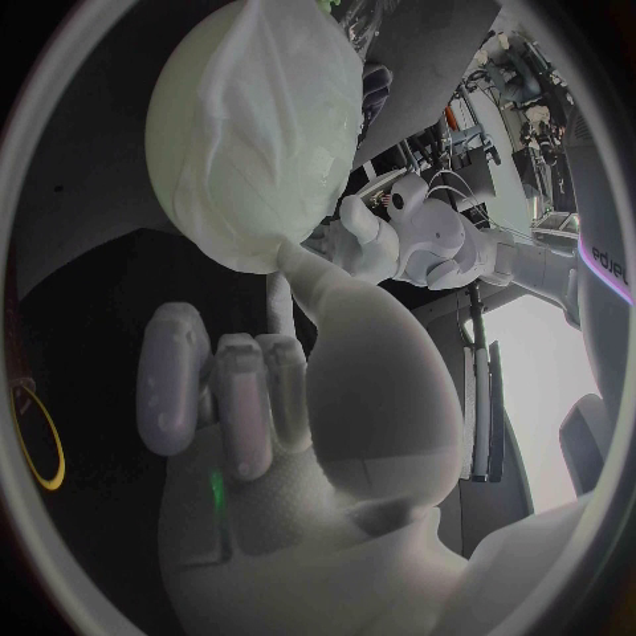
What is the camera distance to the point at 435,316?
2.21m
